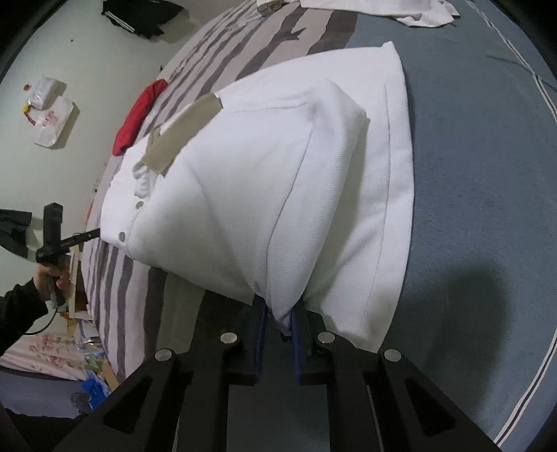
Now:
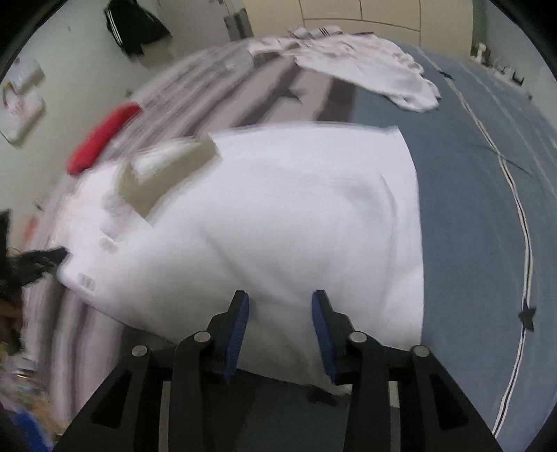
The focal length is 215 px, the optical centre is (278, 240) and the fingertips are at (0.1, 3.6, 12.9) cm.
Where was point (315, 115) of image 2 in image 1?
[310, 49]
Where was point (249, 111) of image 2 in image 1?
[253, 61]
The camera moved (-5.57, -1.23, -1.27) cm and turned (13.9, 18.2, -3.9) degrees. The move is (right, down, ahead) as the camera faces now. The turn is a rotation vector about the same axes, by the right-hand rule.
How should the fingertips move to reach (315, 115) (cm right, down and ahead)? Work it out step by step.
Same point in image 1: (310, 49)
Lens distortion: too large to triangulate
Depth ≈ 22.4 cm
Right of the camera ≈ 4.4 cm
Down from the camera ≈ -15.0 cm
Offset = (right, down, depth) - fingertips = (4.4, -15.0, 22.4) - (0.1, 3.6, 12.9) = (4.3, -18.6, 9.5) cm
Between the fingers? no
